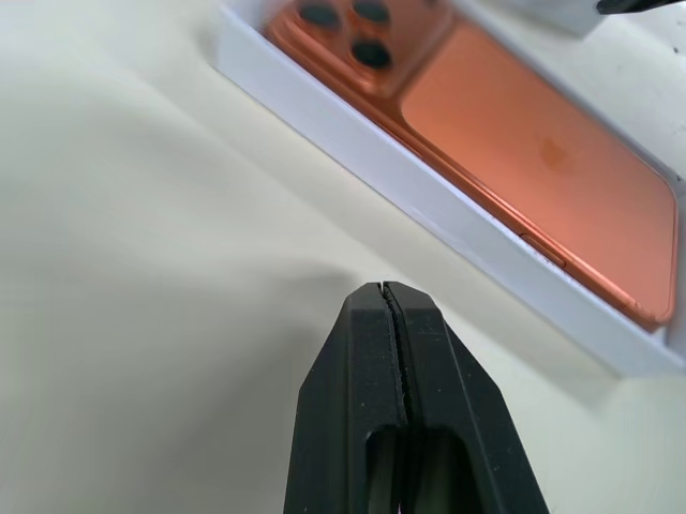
> What's the z-distance of the point at x=267, y=16 from the camera?
~5.0 inches.
> What depth does the camera see the point at x=312, y=223 at?
~4.8 inches.
> Please report the distance between the lens and the point at x=572, y=278.
~4.9 inches.
> Is distance camera to the point at x=631, y=377 smaller than 11 inches?
Yes.
> Distance of the point at x=312, y=223 relative to the point at x=267, y=16?
~2.6 inches.
> How much distance separates the camera from the point at x=506, y=241?
~4.8 inches.
> Give me the depth of the point at x=586, y=254.
~5.0 inches.
> Is the separation between the point at x=528, y=369 and the camera under 2 inches?
No.
